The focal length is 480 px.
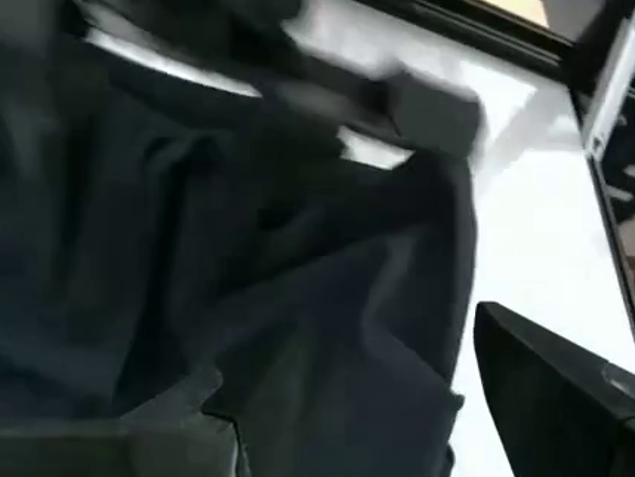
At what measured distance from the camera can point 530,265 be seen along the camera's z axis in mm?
367

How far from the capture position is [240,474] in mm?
61

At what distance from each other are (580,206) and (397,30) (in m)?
0.251

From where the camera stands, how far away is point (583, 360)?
0.237 ft

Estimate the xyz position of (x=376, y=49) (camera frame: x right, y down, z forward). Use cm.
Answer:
(5.8, -18.2, 45.9)

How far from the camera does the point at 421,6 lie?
49.5 cm

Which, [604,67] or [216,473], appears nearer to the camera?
[216,473]

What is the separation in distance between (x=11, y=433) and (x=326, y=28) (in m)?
0.471

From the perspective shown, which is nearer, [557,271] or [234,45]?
[234,45]

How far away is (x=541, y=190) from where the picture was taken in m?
0.418

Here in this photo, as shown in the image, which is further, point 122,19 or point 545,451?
point 122,19

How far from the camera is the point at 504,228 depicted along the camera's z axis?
1.248ft

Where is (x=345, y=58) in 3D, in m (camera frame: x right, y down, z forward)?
(0.026, -0.165, 0.440)

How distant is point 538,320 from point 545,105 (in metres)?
0.262

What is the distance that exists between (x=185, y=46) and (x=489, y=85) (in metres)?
0.402

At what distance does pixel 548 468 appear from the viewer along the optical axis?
0.072 m

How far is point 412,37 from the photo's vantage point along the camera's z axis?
1.594ft

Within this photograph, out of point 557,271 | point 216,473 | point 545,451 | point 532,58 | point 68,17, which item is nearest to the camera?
point 216,473

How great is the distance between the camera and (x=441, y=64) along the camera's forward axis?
0.477 m

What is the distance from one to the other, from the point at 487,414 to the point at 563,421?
0.247 m

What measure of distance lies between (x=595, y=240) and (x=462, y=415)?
0.221 m

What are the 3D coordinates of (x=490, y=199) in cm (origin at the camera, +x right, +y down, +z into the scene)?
(14.6, -3.3, 39.4)

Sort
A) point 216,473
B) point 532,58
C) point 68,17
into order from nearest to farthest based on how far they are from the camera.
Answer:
point 216,473, point 68,17, point 532,58
